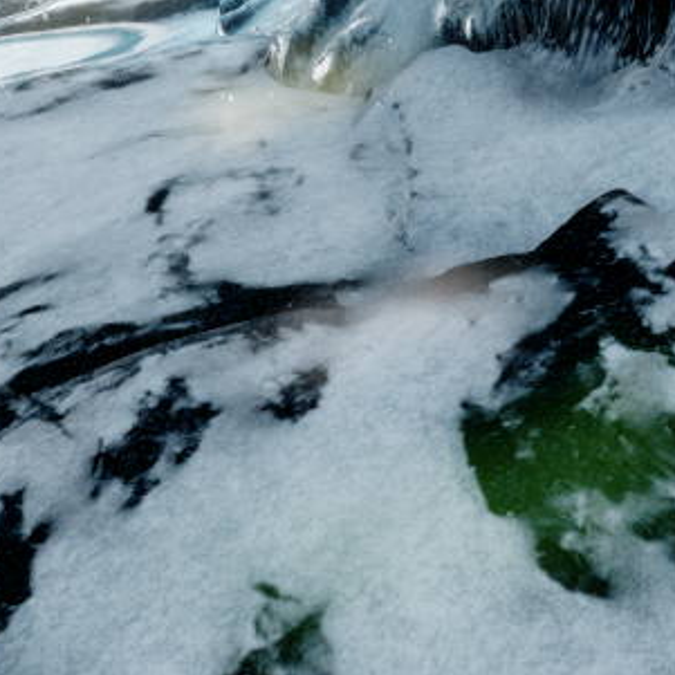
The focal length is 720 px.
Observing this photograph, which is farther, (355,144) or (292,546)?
(355,144)

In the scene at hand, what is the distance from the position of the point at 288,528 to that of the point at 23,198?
21.6ft

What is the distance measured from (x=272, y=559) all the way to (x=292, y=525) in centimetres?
19

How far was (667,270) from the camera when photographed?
420 centimetres

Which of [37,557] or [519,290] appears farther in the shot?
[519,290]

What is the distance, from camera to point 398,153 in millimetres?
7364

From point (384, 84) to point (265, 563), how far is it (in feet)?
22.7

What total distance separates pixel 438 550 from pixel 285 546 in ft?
2.31

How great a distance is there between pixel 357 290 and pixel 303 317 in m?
0.58

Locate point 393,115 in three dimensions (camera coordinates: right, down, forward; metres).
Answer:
(0.64, -2.56, 7.92)

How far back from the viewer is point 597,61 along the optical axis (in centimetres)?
646

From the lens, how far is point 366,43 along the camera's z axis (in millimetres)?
9195

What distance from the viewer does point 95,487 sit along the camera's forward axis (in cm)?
392

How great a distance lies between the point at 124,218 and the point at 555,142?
4326mm

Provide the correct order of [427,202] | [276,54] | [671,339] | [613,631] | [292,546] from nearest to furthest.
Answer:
[613,631], [292,546], [671,339], [427,202], [276,54]

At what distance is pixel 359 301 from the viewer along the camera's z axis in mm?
5137

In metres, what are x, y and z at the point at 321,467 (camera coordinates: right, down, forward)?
(-0.08, 0.64, 3.93)

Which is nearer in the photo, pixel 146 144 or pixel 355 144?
pixel 355 144

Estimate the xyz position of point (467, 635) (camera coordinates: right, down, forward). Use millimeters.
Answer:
(522, 1160, 3205)

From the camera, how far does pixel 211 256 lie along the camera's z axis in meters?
6.18

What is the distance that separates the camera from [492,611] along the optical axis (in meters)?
3.25

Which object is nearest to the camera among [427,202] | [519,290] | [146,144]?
[519,290]

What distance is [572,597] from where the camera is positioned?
10.6 ft
